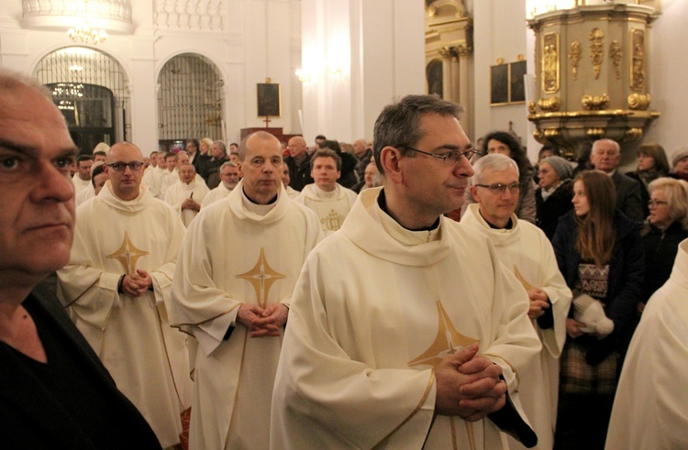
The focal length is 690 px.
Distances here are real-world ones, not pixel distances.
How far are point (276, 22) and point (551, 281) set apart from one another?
21411 mm

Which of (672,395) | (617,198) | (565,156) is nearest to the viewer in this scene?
(672,395)

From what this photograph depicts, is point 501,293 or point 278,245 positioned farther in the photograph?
point 278,245

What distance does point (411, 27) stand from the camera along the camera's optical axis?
14.8 meters

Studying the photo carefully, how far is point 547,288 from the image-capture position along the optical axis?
4.02 metres

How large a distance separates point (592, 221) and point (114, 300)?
3203 millimetres

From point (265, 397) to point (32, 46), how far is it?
2040cm

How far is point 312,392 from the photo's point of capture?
2336 mm

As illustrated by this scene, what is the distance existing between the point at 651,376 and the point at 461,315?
49.8 inches

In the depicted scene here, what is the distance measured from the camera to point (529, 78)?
394 inches

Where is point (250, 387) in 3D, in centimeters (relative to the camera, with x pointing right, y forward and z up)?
(-54, 403, -94)

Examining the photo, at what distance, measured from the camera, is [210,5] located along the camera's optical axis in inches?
925

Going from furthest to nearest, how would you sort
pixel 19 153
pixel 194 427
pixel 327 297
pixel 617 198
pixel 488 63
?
pixel 488 63 → pixel 617 198 → pixel 194 427 → pixel 327 297 → pixel 19 153

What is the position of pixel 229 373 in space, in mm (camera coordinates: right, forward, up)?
(-658, 3996, -857)

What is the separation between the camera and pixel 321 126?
59.7ft

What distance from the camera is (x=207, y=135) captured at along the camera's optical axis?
25.4 m

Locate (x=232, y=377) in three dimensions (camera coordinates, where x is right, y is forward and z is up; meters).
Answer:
(-0.64, 3.99, -0.88)

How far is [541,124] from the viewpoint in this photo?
9477 mm

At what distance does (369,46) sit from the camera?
47.7ft

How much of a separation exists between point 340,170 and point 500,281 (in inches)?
230

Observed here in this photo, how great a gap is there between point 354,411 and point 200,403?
201 centimetres

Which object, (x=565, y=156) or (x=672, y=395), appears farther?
(x=565, y=156)

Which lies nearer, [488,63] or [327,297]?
[327,297]
